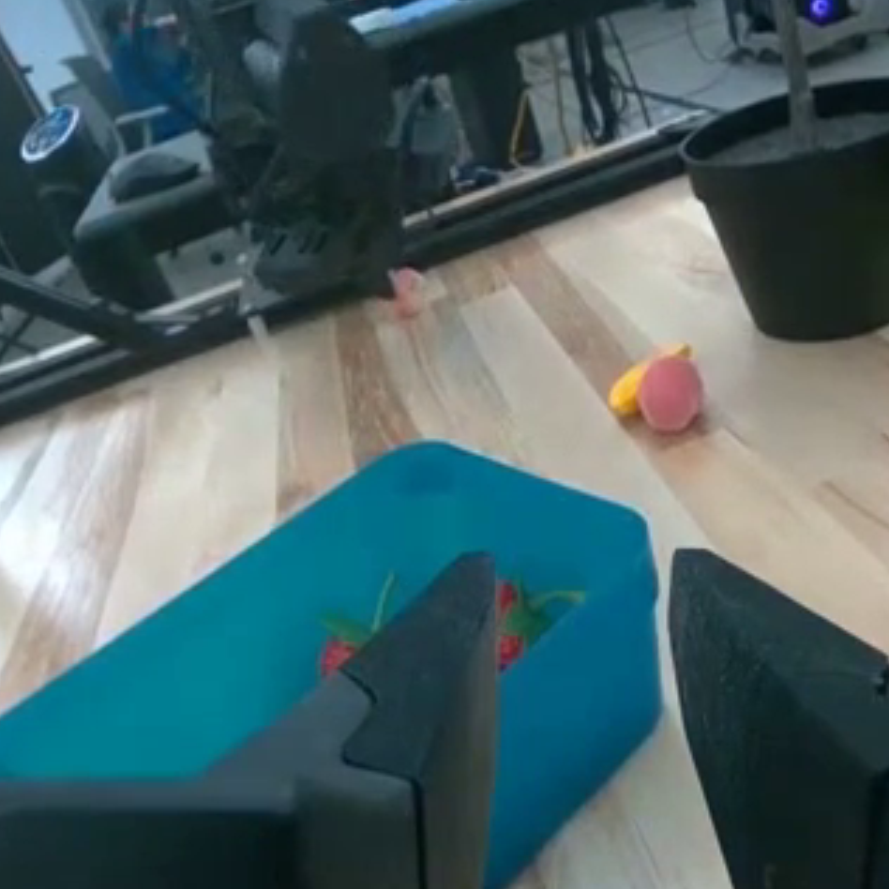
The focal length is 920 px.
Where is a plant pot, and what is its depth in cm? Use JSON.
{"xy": [817, 212], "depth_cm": 40.9}
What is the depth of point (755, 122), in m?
0.489
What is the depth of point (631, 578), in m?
0.249
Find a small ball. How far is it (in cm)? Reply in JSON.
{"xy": [673, 381], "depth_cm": 42.0}
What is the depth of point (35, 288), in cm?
68.6
